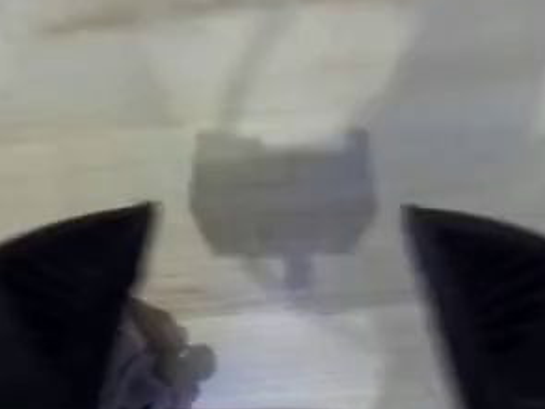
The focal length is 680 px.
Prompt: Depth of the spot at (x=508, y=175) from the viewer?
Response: About 296 millimeters.

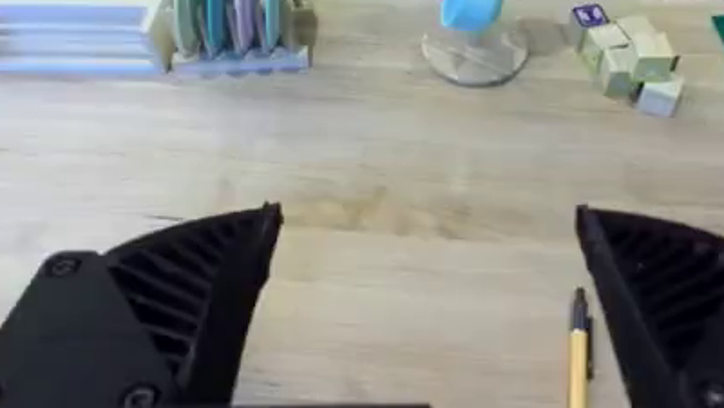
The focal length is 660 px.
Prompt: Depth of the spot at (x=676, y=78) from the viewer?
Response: About 550 millimeters.

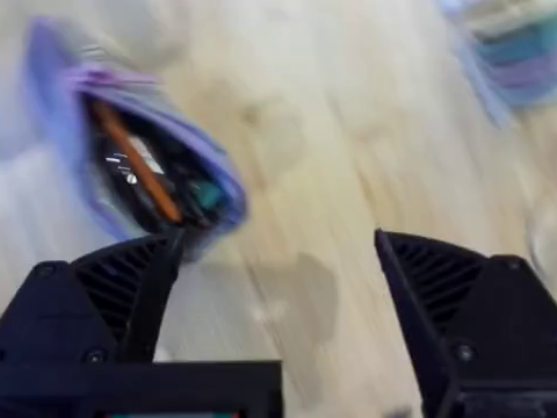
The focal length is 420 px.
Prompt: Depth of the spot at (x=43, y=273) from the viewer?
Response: About 143 millimeters.

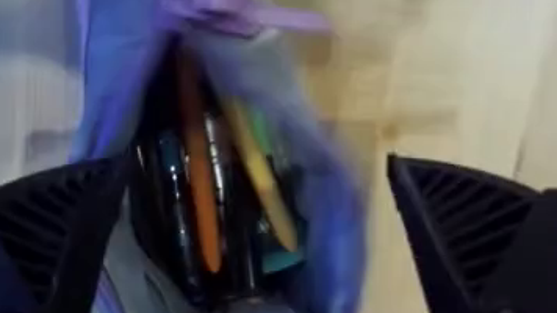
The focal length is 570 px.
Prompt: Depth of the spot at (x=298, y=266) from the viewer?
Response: About 277 millimeters.

